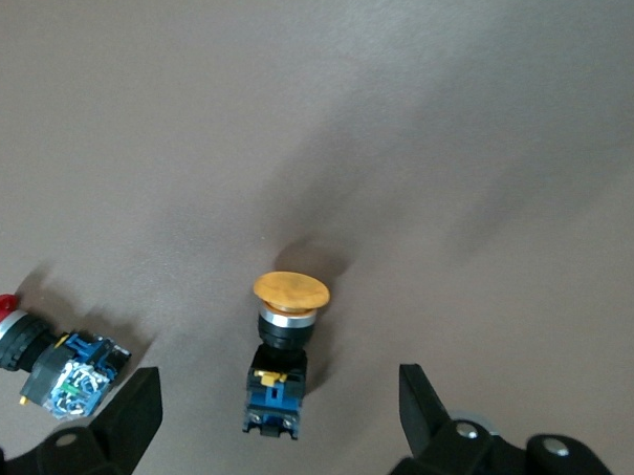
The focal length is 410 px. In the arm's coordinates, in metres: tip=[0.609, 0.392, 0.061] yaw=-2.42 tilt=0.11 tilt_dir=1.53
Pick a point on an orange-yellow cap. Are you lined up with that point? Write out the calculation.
Orange-yellow cap: pixel (291, 289)
Going straight down, the gripper lands at: (290, 332)
Gap right in the picture ≈ 0.000 m
Gap up in the picture ≈ 0.020 m
Picture right, in the arm's axes = (cos(yaw), sin(yaw)) = (cos(-2.42), sin(-2.42)) = (-0.751, -0.661)
Picture up, in the arm's axes = (-sin(yaw), cos(yaw)) = (0.661, -0.751)
Move = gap right × picture right + gap up × picture up = 0.000 × (-0.751, -0.661) + 0.020 × (0.661, -0.751) = (0.013, -0.015) m
Goal = tip + move = (0.609, 0.392) + (0.013, -0.015) = (0.622, 0.377) m
Length of the move = √(0.013² + (-0.015)²) = 0.01985 m
Lined up (within 0.02 m)? 0.01985 < 0.02, so yes
